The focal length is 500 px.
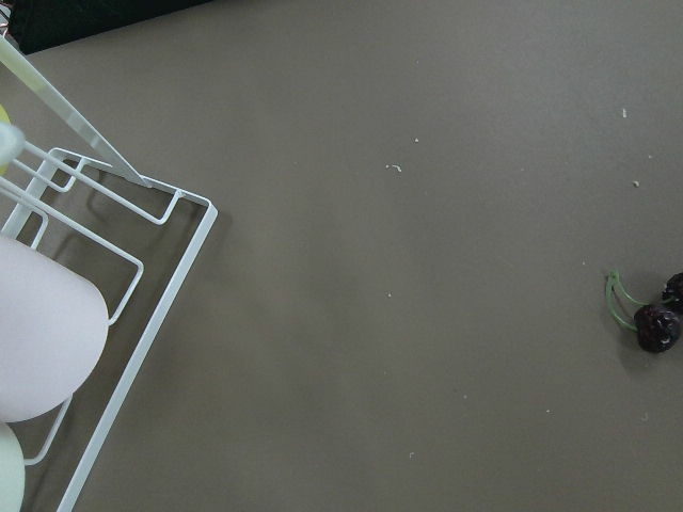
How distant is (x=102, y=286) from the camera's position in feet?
1.093

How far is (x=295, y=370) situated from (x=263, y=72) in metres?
0.227

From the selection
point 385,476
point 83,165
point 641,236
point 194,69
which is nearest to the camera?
point 385,476

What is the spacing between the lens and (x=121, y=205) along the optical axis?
0.352 meters

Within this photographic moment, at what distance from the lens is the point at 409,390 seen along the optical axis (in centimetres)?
30.0

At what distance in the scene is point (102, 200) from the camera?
354 mm

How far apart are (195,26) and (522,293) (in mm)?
324

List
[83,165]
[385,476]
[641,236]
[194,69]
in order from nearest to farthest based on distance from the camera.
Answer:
1. [385,476]
2. [641,236]
3. [83,165]
4. [194,69]

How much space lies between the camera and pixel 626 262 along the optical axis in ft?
1.038

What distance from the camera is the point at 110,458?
298 millimetres

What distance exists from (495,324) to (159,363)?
21.3 centimetres

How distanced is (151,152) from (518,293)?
0.276m

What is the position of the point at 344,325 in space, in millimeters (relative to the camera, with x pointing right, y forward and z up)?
(1, 315, -43)

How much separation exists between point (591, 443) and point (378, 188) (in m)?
0.204

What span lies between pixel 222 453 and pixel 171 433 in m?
0.034

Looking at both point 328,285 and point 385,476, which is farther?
point 328,285

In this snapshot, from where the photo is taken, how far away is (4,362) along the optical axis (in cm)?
19.2

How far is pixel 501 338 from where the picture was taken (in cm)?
30.6

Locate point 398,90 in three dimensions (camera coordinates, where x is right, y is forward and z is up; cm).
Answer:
(4.2, 36.8, 12.5)

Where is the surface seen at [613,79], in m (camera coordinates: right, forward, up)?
(0.197, 0.360, 0.131)

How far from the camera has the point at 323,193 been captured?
0.345m

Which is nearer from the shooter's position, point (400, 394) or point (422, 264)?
point (400, 394)

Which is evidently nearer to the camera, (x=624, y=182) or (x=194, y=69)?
(x=624, y=182)
